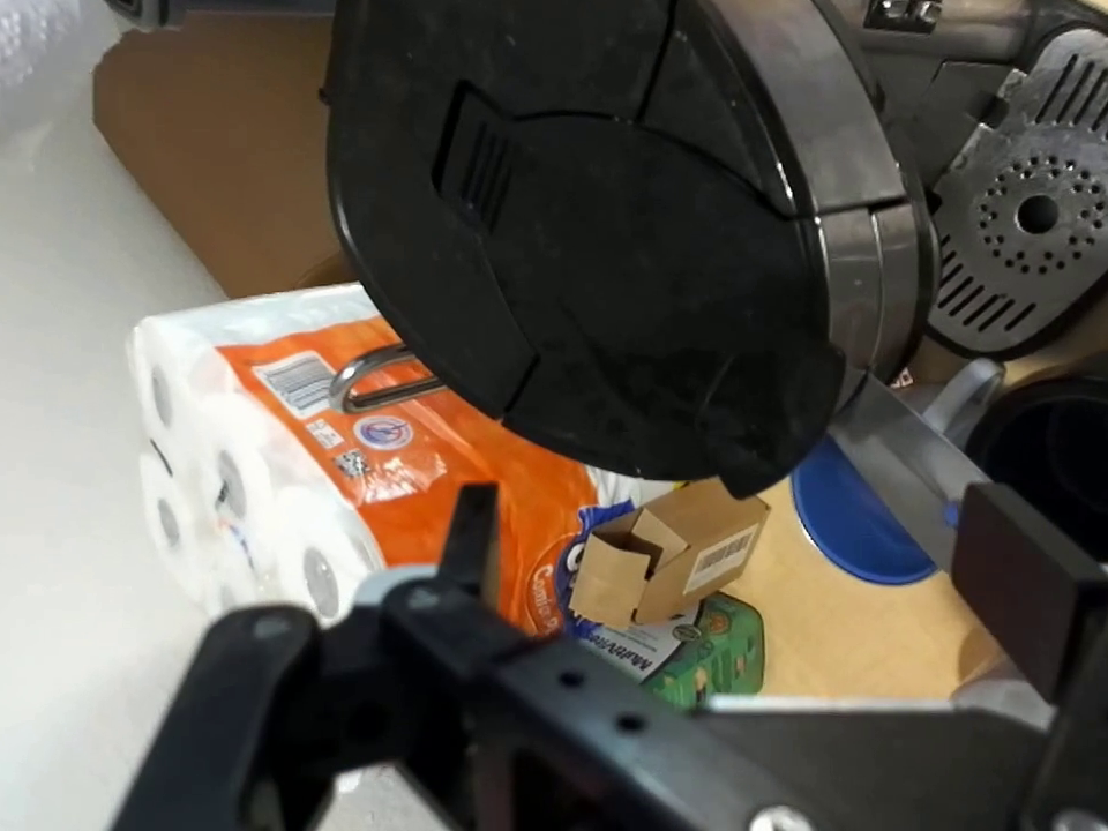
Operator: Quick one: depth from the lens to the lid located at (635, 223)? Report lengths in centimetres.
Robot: 20.9 centimetres
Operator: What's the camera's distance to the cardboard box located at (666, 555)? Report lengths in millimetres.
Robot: 541 millimetres
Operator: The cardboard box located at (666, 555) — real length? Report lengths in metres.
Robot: 0.151 metres
